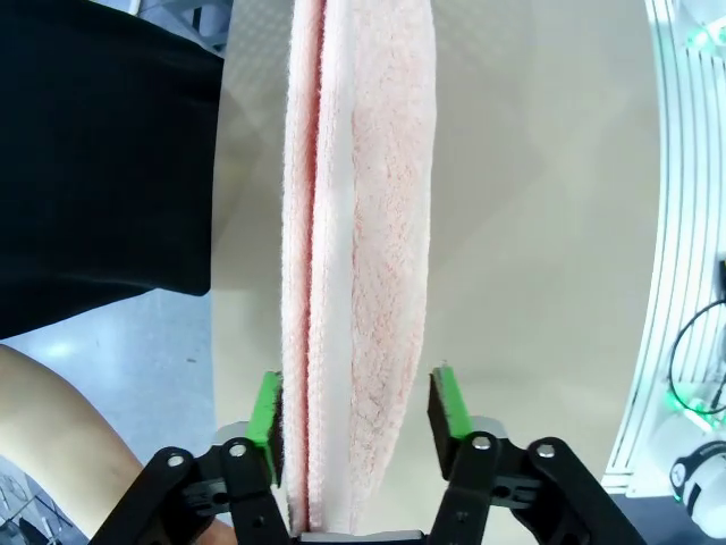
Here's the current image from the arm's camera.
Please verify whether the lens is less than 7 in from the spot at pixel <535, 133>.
no
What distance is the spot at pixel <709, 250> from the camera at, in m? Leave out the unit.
0.52
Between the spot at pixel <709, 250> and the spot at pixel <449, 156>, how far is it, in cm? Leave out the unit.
50
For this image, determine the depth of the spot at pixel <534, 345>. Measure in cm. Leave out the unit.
48
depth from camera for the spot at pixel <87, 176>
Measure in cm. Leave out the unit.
35
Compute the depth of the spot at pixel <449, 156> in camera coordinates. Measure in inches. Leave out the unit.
19
